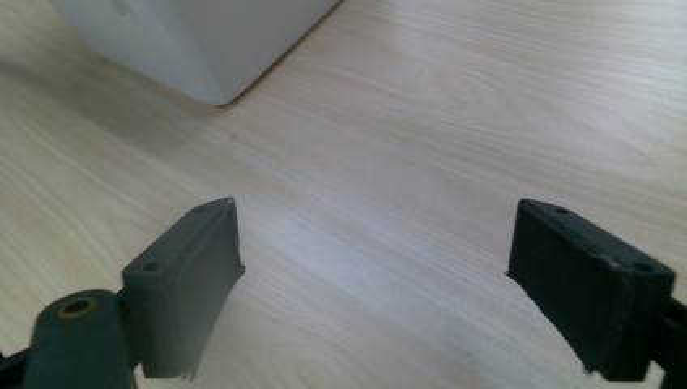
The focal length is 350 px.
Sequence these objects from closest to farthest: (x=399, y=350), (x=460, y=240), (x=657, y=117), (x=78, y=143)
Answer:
(x=399, y=350)
(x=460, y=240)
(x=657, y=117)
(x=78, y=143)

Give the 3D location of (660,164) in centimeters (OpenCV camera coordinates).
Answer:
(15.4, -1.4, 16.9)

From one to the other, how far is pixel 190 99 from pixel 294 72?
0.233 feet

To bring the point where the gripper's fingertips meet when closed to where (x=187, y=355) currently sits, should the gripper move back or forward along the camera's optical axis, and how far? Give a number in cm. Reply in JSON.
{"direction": "back", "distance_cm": 4.1}

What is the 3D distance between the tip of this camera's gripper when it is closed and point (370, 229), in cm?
5.8

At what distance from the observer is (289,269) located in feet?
0.535

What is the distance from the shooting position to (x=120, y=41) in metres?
0.215

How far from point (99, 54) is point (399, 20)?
0.225 meters

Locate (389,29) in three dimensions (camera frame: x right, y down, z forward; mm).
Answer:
(33, -115, 245)

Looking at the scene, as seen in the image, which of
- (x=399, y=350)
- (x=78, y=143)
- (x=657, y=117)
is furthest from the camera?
(x=78, y=143)

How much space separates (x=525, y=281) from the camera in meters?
0.093

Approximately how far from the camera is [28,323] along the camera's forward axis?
0.165 metres

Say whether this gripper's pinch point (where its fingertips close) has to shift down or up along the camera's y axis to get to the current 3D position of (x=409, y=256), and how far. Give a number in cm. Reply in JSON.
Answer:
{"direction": "down", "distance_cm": 2.2}

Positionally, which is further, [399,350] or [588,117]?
[588,117]

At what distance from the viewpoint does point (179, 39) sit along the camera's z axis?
0.175 meters

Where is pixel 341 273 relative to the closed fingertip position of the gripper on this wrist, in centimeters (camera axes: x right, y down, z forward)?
(-1.0, 2.9, 4.7)

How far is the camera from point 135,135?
8.74 inches

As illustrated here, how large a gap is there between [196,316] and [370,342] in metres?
0.086

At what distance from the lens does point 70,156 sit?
22.0 centimetres

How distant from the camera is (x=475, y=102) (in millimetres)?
203

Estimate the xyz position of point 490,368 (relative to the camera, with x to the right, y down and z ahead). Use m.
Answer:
(0.056, 0.066, 0.133)

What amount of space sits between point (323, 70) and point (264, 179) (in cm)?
8.8

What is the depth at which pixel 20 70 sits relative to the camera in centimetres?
27.7

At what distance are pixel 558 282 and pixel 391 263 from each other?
83 mm

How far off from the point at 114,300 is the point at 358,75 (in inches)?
7.67

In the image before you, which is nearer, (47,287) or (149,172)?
(47,287)

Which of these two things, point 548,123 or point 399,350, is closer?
point 399,350
